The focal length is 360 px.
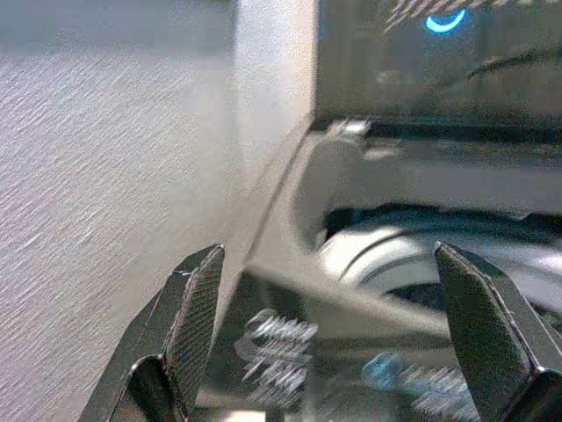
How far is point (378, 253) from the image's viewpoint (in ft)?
1.484

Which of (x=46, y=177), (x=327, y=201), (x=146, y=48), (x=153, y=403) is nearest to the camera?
(x=153, y=403)

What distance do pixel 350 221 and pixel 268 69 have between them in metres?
0.335

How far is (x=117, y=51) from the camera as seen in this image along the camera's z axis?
1.056ft

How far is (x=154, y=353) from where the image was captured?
68mm

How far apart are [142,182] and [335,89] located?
24.3 centimetres

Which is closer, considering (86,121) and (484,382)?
(484,382)

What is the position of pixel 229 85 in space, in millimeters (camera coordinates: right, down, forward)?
(-84, -193, 555)

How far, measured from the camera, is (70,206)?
289 mm

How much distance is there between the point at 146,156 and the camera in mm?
379

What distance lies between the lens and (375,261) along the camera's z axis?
1.482ft

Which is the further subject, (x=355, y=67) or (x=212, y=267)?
(x=355, y=67)

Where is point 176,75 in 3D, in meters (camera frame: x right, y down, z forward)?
(-0.126, -0.159, 0.421)

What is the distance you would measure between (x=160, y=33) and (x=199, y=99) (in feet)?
0.344

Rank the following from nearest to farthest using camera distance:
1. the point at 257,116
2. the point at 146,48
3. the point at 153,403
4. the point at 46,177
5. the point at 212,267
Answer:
the point at 153,403, the point at 212,267, the point at 46,177, the point at 146,48, the point at 257,116

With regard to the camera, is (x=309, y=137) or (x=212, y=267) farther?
(x=309, y=137)

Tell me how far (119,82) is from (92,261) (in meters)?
0.166

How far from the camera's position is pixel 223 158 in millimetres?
560

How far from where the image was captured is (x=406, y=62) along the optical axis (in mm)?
394

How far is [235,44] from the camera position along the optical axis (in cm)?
55.1

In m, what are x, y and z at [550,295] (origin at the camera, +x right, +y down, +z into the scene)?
(0.329, 0.105, 0.439)

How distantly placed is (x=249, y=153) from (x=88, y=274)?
14.80 inches

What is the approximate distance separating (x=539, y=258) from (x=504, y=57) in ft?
0.793
